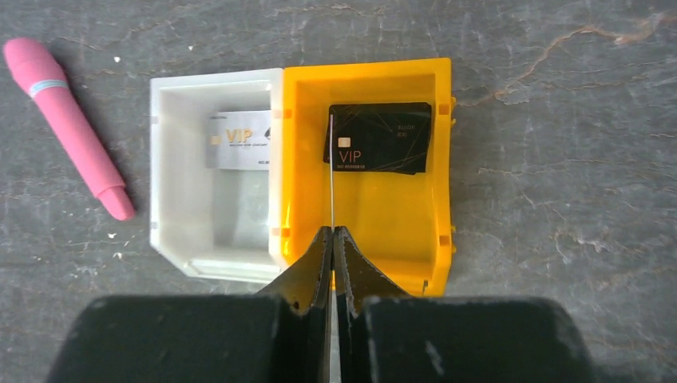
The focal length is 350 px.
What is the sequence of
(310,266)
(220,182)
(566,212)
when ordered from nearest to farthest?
(310,266) < (566,212) < (220,182)

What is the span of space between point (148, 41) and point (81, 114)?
0.11m

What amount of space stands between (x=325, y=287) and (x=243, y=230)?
11.18 inches

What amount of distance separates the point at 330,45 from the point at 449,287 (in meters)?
0.25

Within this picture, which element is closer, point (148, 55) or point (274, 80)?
point (274, 80)

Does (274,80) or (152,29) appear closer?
(274,80)

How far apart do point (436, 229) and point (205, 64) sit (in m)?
0.29

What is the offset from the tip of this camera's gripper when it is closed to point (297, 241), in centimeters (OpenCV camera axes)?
(-2.9, 2.0, 11.3)

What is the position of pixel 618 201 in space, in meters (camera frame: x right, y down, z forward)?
(0.226, 0.007, 0.274)

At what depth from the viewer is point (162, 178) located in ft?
0.94

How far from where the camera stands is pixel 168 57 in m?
0.37

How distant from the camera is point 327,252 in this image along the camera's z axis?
0.11 meters

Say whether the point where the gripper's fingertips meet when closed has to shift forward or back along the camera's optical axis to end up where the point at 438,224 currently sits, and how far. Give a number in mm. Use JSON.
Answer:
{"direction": "forward", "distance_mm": 81}

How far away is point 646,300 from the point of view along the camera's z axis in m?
0.27

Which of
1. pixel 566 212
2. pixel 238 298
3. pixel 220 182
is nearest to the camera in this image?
pixel 238 298

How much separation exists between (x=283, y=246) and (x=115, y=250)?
260 mm

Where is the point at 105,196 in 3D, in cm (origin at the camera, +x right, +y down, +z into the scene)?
(-24.8, 0.4, 36.6)

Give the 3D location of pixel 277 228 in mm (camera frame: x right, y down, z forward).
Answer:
(-44, 27, 259)

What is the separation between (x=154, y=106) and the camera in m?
0.28

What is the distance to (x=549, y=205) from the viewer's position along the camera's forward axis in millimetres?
286

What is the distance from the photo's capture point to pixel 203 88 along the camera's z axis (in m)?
0.28

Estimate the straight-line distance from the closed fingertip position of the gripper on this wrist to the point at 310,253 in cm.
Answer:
4.3

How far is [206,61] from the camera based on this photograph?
0.36m

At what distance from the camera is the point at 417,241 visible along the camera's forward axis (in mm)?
306

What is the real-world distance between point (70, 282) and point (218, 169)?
0.25m

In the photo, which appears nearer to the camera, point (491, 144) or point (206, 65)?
point (491, 144)

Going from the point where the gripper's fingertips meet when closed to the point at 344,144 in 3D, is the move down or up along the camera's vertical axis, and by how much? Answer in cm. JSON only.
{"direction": "up", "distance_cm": 6.1}
